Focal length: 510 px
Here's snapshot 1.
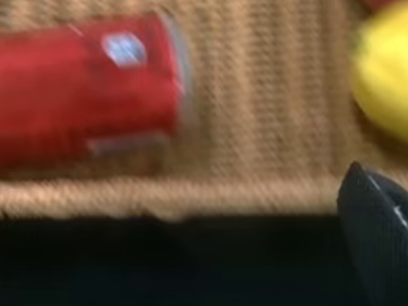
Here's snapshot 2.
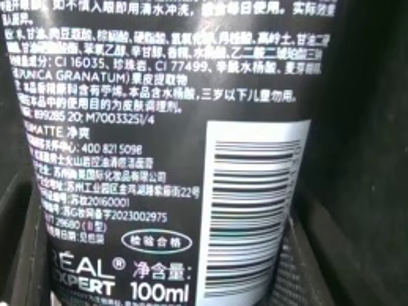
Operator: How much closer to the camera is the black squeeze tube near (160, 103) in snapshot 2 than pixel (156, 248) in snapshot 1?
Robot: 16.4 centimetres
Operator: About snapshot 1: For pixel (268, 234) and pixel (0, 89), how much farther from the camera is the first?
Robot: 6.7 centimetres
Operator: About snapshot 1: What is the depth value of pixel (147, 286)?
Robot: 24.9 centimetres
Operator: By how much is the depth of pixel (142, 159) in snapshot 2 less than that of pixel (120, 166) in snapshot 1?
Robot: 16.2 centimetres
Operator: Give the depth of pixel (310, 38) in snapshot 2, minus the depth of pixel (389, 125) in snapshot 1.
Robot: -17.0 centimetres
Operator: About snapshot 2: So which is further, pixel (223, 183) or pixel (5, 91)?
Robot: Pixel (5, 91)
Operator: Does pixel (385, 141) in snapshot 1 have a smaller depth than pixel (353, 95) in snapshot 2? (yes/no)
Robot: No
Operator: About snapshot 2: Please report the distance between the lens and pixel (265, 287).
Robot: 11.4 centimetres
